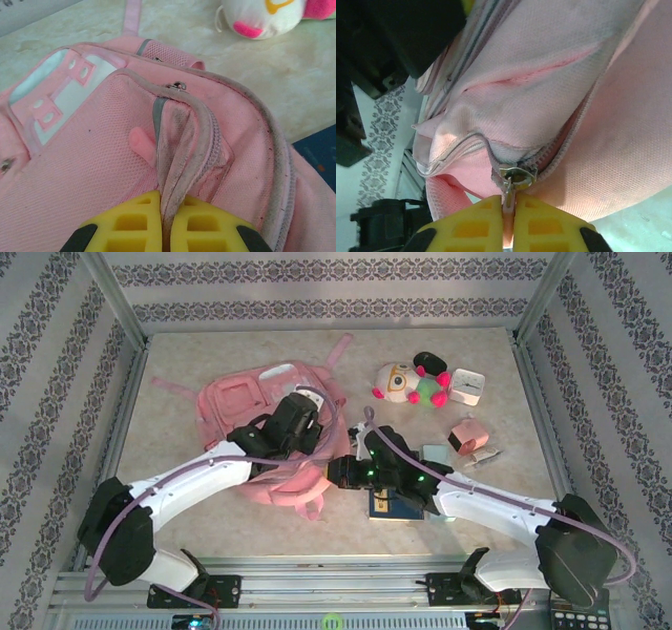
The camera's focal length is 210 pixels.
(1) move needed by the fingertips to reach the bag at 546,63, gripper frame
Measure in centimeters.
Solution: 1.7 centimetres right, 6.0 centimetres up and 1.8 centimetres forward
